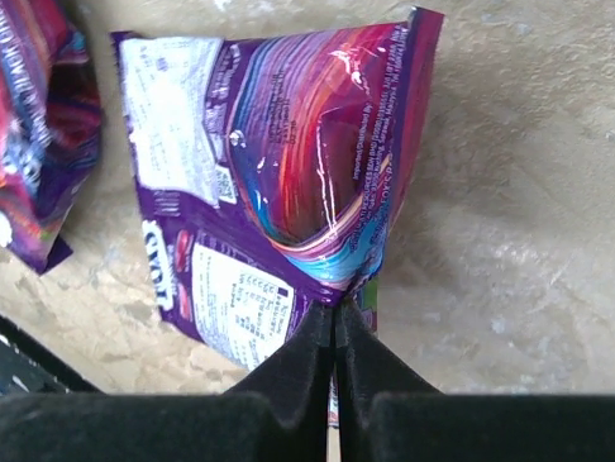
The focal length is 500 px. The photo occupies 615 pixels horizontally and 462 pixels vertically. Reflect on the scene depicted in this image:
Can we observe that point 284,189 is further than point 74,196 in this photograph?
No

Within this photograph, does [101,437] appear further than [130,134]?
No

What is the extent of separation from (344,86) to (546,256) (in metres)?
0.096

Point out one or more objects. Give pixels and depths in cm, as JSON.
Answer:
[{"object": "desk", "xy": [582, 196], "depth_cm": 15.6}, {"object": "purple snack", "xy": [304, 158], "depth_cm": 13.3}]

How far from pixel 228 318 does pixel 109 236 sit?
0.423 feet

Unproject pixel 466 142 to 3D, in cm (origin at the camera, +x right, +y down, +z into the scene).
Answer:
(5.4, -3.0, 16.8)

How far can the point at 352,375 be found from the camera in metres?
0.086

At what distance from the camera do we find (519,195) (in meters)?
0.166

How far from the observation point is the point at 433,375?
21.0cm

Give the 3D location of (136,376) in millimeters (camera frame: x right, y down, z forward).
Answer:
(-109, 93, 320)

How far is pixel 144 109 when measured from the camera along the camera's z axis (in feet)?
0.613

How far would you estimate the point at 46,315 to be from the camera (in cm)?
34.4

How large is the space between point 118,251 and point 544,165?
22.1 centimetres

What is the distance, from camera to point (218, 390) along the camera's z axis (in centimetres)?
28.4

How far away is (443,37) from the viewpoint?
0.160 m

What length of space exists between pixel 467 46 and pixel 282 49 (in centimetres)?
6.1

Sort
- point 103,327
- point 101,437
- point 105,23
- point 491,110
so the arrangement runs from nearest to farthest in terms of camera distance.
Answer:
point 101,437 → point 491,110 → point 105,23 → point 103,327

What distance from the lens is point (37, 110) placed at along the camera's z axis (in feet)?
0.680
